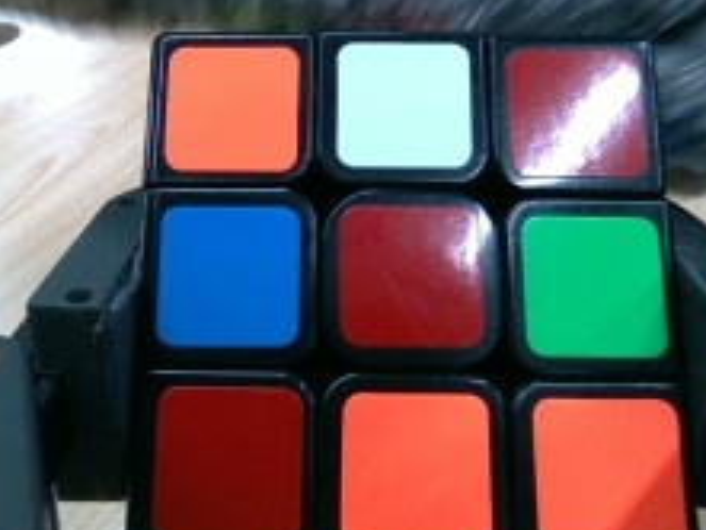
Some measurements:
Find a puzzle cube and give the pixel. 410,301
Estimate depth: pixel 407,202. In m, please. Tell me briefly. About 0.083 meters.
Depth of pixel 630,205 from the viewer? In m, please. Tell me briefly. That's 0.084 meters.
